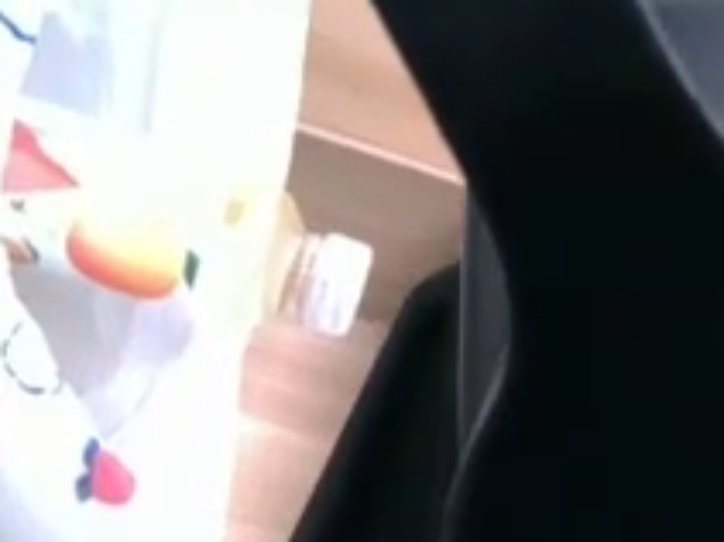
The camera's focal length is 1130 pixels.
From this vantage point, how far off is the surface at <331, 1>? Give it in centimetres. 88.4
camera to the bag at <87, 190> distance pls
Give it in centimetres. 44.2
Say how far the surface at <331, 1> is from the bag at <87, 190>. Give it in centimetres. 48.3
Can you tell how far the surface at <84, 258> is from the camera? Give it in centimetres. 44.2
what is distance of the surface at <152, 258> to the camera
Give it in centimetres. 44.0
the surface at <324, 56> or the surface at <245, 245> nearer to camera surface at <245, 245>
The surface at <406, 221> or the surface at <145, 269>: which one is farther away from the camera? surface at <406, 221>
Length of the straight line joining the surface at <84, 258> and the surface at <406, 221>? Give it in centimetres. 50.2
